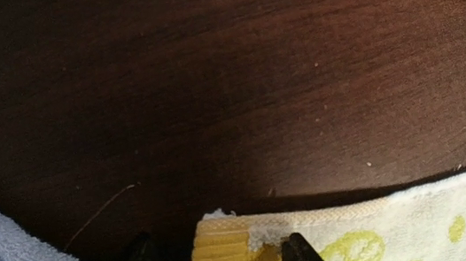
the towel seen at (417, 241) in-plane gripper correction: 8.9 cm right, 1.5 cm down
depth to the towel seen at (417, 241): 10.0 cm
